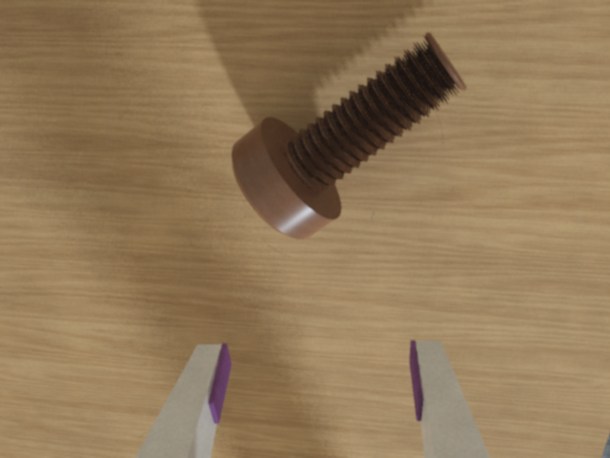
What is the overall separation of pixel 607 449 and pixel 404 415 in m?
0.091

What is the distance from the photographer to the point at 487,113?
0.168m

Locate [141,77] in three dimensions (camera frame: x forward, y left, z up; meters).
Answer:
(0.181, 0.054, 0.050)

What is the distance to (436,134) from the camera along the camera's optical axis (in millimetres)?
173

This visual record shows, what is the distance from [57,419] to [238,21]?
0.210m

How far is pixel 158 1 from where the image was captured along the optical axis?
16.9cm

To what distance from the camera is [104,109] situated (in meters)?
0.188

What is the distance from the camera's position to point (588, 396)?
212mm

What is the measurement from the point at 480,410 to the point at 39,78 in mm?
213

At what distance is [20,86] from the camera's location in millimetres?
190

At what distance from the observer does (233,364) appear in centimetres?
23.3

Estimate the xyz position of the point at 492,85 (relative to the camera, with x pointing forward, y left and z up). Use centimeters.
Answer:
(16.4, -5.9, 4.5)

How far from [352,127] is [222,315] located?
0.352 ft

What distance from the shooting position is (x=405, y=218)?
18.9 centimetres
